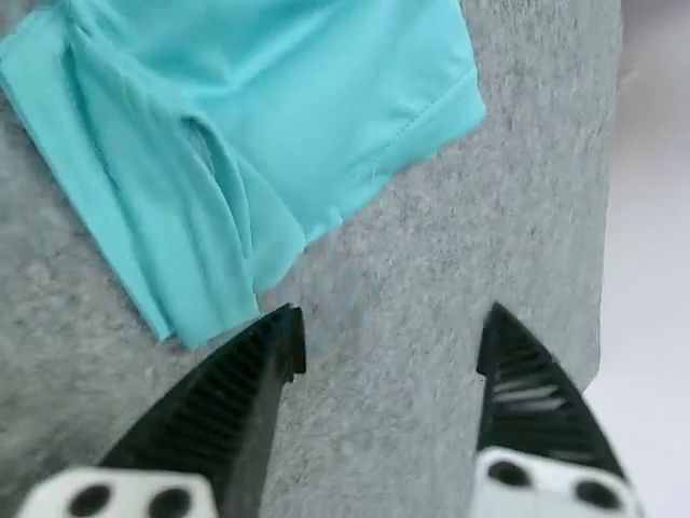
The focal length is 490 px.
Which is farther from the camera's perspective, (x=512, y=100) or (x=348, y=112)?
(x=512, y=100)

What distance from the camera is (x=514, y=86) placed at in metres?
0.32

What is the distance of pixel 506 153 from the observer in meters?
0.34

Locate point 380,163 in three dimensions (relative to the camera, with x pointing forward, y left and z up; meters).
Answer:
(0.251, -0.021, 0.045)

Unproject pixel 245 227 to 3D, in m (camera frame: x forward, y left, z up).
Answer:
(0.205, 0.039, 0.010)

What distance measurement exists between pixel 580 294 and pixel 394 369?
270 millimetres

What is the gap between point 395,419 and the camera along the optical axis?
0.34 m

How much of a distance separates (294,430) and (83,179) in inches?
6.77

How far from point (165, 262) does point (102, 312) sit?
28mm

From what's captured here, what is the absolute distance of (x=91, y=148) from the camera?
165 mm

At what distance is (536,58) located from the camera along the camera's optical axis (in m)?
0.32

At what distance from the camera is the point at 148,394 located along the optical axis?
0.668ft

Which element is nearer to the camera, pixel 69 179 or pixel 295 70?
pixel 69 179

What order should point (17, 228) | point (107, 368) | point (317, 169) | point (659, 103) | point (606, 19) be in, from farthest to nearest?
point (659, 103) > point (606, 19) > point (317, 169) > point (107, 368) > point (17, 228)

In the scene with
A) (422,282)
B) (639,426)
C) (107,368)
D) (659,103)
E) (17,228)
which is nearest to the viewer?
(17,228)

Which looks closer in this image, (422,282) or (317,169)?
(317,169)

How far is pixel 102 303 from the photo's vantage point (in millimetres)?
180

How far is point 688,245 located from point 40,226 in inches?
29.94

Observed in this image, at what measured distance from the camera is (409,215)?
28.3cm

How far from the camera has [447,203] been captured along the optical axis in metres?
0.31

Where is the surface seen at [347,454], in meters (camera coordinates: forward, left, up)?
(0.309, -0.005, -0.128)

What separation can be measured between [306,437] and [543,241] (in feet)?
0.85

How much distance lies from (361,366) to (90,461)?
0.15m
